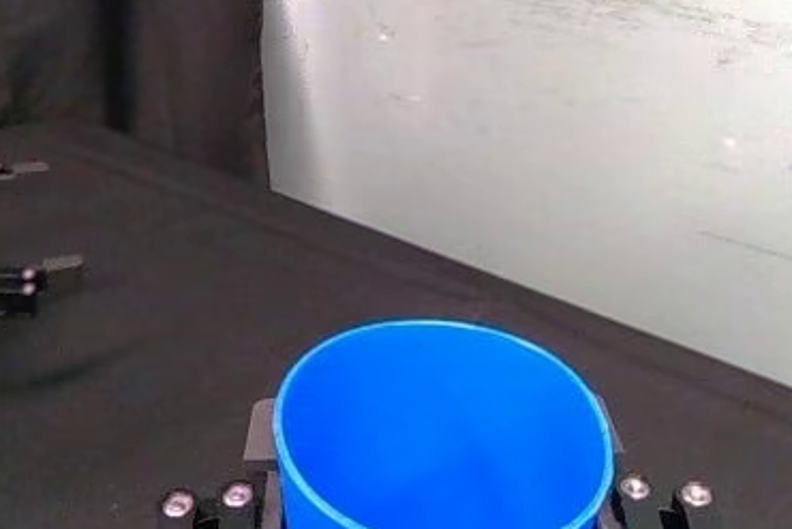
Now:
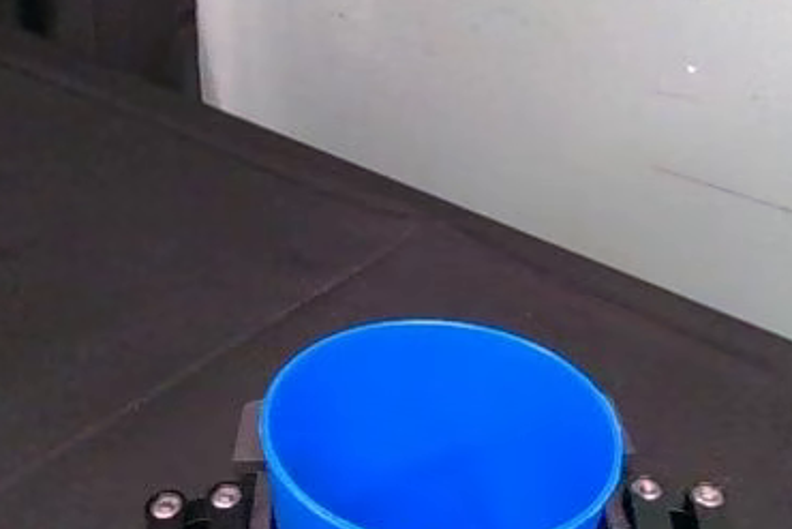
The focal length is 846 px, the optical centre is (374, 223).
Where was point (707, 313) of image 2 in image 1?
[755, 381]
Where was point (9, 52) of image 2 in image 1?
[103, 152]
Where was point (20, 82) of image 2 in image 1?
[116, 181]
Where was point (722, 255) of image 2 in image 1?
[771, 313]
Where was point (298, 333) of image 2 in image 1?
hidden
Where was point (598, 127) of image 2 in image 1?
[645, 196]
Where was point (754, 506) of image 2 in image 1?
out of view
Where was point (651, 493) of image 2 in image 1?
on the gripper
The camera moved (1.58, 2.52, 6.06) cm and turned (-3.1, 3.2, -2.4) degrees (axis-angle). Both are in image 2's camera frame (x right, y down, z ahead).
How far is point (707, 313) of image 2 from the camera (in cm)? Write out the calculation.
In image 1: (755, 381)
Lens distortion: small
With the camera's turn undone = (755, 381) rotated by (3.1, -3.2, 2.4) degrees = (691, 345)
Disparity in y = 345 - 313 = 32 px
Pixels from centre = 345 - 223 = 122 px
Depth = (focal length · move down - pixels from centre · move ahead) / disparity = (846 · 2.52 - 122 · 6.06) / 32 = (2131.92 - 739.32) / 32 = 1392.6 / 32 = 43.5 cm
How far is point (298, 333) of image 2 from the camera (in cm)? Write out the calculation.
In image 1: hidden, so can't triangulate
Depth by eye ≈ 40.0 cm
